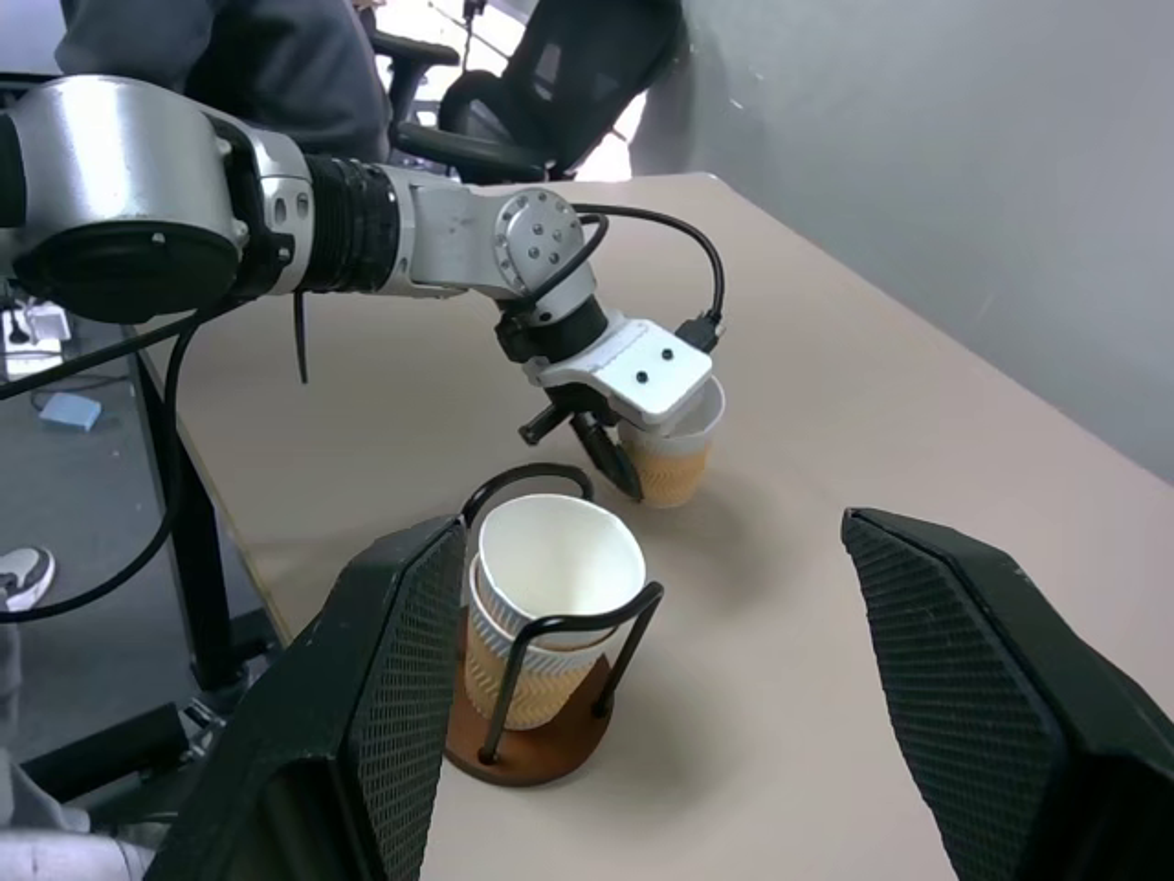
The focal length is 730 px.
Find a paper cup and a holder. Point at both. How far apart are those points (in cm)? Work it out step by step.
Paper cup: at (560, 555), depth ≈ 33.2 cm
Holder: at (543, 753), depth ≈ 34.8 cm
Gap across the image ≈ 9.7 cm
Depth gap = 34.8 - 33.2 = 1.6 cm
Distance = sqrt(gap across the image^2 + depth gap^2) = sqrt(9.7^2 + 1.6^2) = 9.8 cm
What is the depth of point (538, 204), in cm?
36.8
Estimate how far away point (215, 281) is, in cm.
27.0
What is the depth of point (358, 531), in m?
0.45
